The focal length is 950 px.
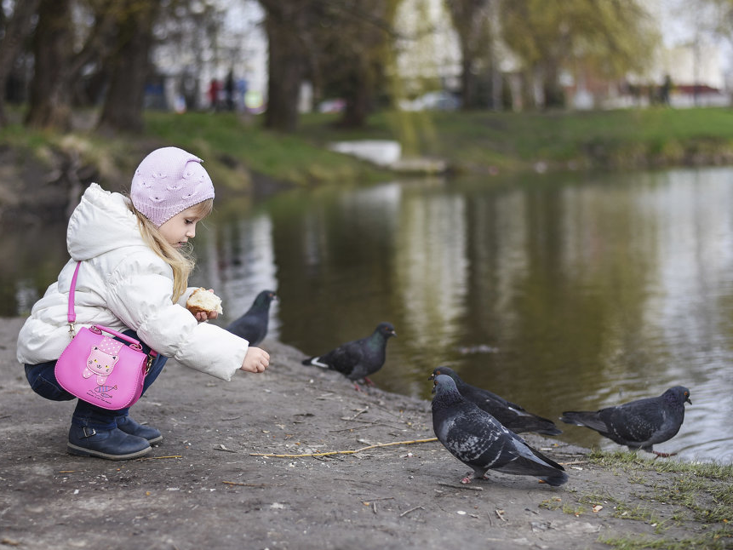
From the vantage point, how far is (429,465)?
5.33m

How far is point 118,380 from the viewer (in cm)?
448

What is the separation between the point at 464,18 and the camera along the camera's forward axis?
103 feet

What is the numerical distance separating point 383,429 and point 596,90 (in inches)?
2142

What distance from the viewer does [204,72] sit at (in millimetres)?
48391

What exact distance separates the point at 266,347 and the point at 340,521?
5.31 metres

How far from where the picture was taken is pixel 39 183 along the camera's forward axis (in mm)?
23841

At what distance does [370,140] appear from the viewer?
41.5m

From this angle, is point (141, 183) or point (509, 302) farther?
point (509, 302)

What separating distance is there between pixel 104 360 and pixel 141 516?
2.83 ft

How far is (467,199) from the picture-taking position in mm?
27584

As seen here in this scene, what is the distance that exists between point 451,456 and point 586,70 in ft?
110

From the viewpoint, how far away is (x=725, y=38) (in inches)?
2021

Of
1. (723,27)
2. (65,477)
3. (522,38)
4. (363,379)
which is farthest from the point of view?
(723,27)

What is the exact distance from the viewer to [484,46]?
33712 millimetres

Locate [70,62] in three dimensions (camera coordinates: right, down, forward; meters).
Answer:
(-8.15, -5.84, 26.08)

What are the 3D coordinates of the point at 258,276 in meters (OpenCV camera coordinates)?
(-1.64, 0.02, 14.41)

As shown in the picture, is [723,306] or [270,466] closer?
[270,466]

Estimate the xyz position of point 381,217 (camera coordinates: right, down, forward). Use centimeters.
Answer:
(36, -138, 2301)

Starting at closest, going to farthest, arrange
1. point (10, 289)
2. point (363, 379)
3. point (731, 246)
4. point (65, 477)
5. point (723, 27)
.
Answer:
point (65, 477) → point (363, 379) → point (10, 289) → point (731, 246) → point (723, 27)

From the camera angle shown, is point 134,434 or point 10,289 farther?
point 10,289

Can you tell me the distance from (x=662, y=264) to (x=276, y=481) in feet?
37.6

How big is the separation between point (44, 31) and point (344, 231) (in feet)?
36.5
